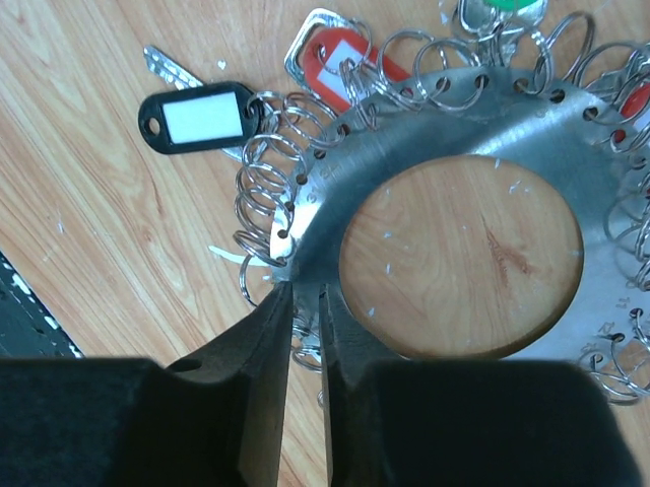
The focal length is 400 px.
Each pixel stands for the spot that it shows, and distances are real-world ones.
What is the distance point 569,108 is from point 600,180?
0.088 feet

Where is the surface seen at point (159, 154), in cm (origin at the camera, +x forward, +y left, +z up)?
(15.1, 6.2, 3.3)

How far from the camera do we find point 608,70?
0.118 m

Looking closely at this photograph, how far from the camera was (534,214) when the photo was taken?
138 millimetres

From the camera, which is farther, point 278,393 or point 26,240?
point 26,240

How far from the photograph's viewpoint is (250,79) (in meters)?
0.136

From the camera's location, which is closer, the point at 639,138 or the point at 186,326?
the point at 639,138

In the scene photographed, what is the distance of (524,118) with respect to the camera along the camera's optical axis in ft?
0.405

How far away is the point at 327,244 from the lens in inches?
5.99

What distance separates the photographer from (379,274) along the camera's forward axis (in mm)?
156

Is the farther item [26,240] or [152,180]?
[26,240]

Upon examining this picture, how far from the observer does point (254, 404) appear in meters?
0.066

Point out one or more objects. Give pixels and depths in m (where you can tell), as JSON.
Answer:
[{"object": "keyring", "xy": [406, 132]}, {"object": "black tag", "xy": [198, 117], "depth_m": 0.140}]

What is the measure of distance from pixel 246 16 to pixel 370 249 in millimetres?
91

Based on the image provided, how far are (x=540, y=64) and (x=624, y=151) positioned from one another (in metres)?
0.039

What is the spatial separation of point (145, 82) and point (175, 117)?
0.016 metres

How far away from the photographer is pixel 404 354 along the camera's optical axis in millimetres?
169

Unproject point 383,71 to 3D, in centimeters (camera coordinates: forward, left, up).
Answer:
(12.5, -2.0, 5.4)
